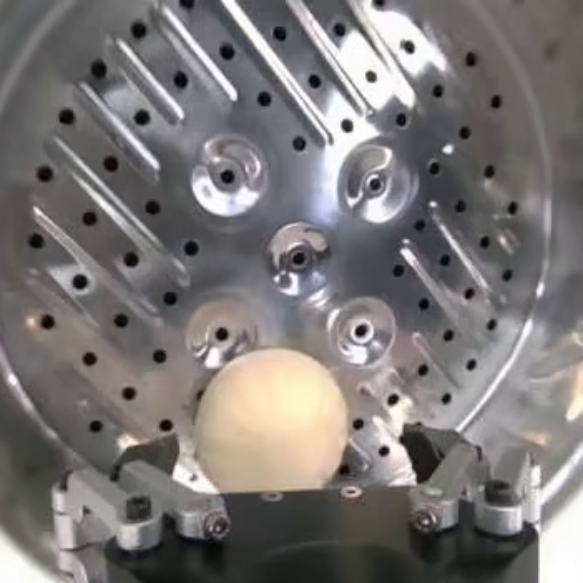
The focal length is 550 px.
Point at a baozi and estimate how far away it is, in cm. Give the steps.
Position in the image: (266, 416)
Opposite edges: (196, 419), (346, 419)
Apparent size = 346 − 196 = 150 px
Physical size ≈ 6.8 cm
Depth = focal length × physical size / apparent size = 550 × 6.8 / 150 = 24.9 cm
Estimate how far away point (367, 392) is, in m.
0.286
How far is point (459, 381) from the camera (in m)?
0.297
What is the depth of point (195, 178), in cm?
24.1
